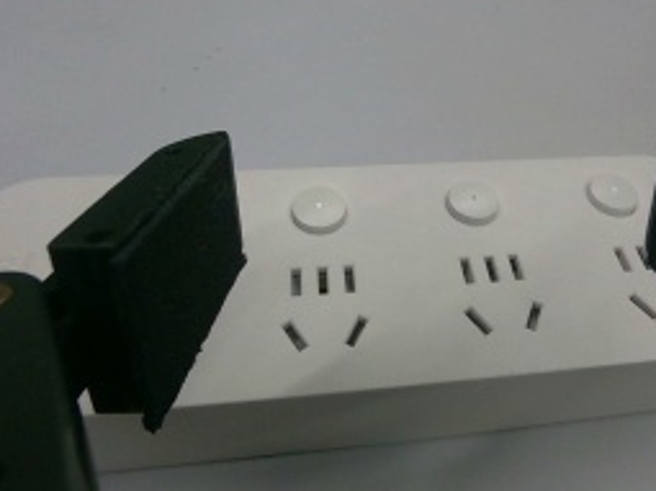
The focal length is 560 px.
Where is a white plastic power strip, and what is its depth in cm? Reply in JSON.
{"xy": [448, 307], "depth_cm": 13.5}
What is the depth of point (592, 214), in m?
0.160
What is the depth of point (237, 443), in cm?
13.0
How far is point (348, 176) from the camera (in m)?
0.162
